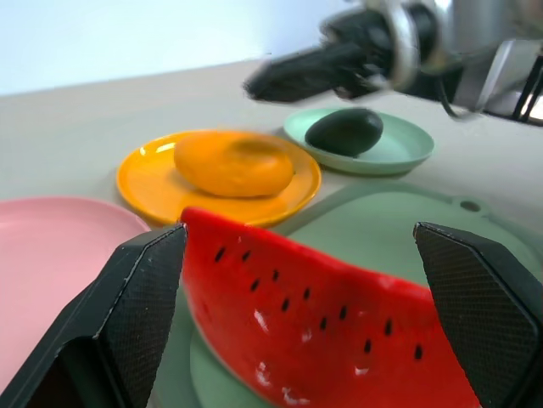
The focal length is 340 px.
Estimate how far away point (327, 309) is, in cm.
13.9
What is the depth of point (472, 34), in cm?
23.4
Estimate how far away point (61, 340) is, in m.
0.055
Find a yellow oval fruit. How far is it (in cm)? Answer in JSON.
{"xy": [233, 163], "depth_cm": 28.9}
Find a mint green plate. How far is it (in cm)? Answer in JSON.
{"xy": [399, 149], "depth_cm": 43.2}
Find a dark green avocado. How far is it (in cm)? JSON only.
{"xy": [344, 130], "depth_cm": 38.9}
